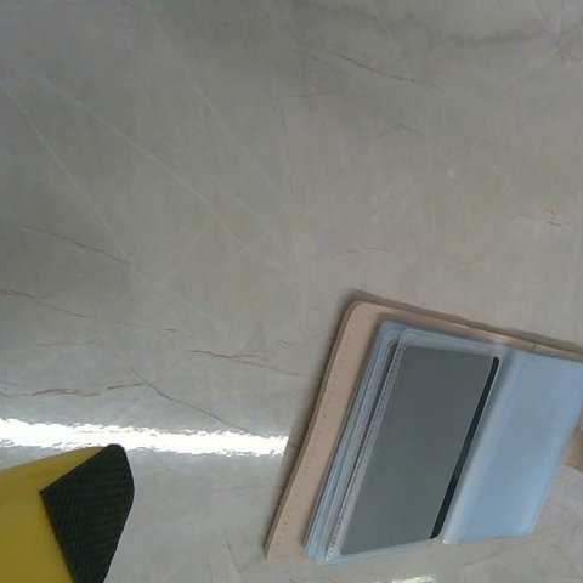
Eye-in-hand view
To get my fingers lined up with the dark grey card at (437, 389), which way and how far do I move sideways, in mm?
30 right
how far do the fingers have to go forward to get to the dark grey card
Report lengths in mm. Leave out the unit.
83
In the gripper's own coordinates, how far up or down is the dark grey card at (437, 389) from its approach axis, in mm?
43 down
